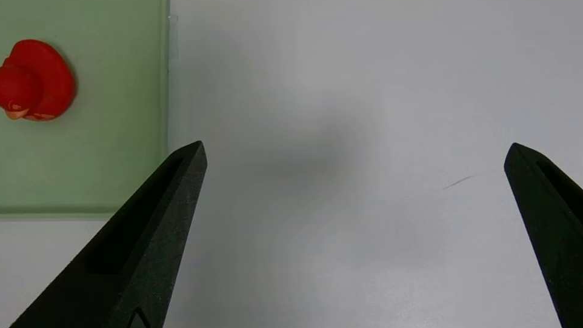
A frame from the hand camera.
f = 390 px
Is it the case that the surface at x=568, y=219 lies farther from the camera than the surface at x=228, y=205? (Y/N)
N.

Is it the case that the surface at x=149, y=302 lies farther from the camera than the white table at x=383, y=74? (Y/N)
N.

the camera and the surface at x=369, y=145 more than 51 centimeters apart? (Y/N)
N.

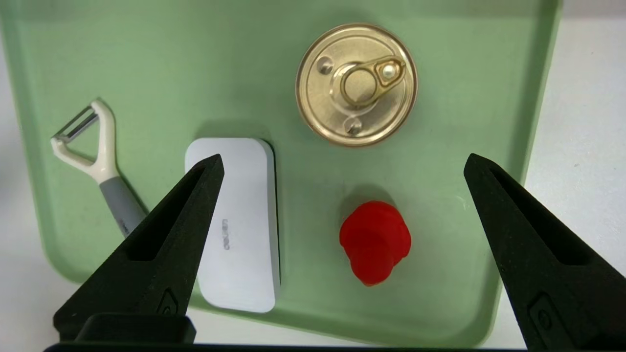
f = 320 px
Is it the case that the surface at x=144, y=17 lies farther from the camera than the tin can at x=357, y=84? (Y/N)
Y.

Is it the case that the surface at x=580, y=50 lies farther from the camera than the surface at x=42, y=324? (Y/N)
N.

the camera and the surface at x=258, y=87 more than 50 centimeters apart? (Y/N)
N.

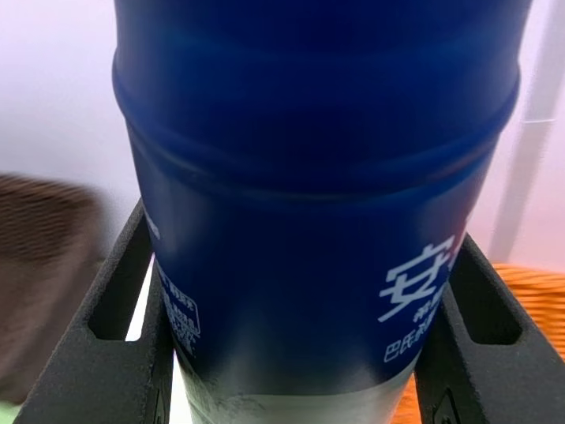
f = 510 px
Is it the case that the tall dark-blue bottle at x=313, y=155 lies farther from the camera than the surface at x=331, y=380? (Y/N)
N.

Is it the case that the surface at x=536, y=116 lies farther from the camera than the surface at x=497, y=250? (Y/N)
N.

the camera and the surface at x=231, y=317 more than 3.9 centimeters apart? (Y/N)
Y.

